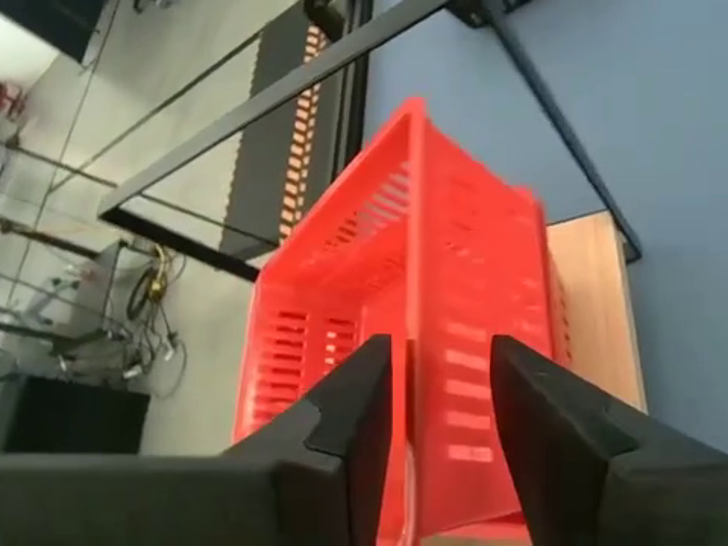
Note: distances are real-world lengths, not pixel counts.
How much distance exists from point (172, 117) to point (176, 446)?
2058 mm

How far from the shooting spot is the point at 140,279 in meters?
2.490

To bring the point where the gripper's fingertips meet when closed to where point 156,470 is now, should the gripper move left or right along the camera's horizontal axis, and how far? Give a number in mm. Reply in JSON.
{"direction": "left", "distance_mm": 32}

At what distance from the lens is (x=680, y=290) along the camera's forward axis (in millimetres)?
224

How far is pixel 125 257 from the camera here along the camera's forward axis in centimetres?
269.3

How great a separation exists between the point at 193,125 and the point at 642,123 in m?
2.877

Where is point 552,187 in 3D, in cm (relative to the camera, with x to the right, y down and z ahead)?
(11.4, -5.2, 29.0)

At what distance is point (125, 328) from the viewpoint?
2418 mm

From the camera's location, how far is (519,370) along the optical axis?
8.4 cm

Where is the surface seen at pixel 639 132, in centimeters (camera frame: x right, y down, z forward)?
(15.4, -7.9, 26.5)

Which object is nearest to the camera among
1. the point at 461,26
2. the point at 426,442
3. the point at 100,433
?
the point at 426,442

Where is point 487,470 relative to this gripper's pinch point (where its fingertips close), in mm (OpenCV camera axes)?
(12, 28, 8)

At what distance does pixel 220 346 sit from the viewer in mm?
1902

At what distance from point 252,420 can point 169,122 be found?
322.8 centimetres

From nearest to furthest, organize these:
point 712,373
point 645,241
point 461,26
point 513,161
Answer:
1. point 712,373
2. point 645,241
3. point 513,161
4. point 461,26

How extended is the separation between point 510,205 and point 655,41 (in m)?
0.208

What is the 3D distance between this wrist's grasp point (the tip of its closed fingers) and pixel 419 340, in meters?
0.008

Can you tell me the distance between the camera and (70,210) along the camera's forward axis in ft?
11.889

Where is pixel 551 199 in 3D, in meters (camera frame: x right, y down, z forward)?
(0.112, -0.044, 0.288)

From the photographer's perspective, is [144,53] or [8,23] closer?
[144,53]

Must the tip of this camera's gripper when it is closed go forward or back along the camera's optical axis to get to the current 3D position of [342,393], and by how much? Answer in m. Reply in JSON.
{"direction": "back", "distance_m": 0.032}

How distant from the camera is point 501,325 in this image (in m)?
0.136

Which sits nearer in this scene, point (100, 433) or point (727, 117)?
point (727, 117)

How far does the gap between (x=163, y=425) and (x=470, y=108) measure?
1.971m

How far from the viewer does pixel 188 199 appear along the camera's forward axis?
8.193 feet

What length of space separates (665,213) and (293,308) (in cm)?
19.5

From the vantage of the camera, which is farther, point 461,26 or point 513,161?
point 461,26
